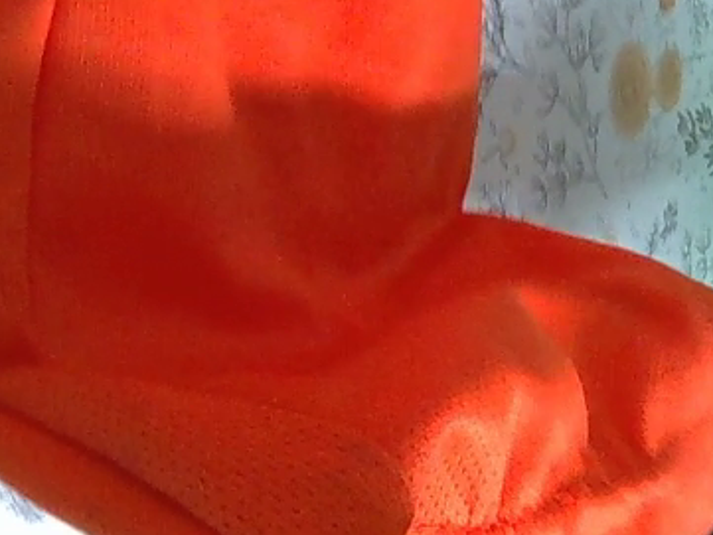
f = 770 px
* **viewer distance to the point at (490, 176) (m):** 0.255
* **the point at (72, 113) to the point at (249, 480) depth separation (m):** 0.053
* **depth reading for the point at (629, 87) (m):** 0.323
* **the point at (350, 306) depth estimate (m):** 0.179
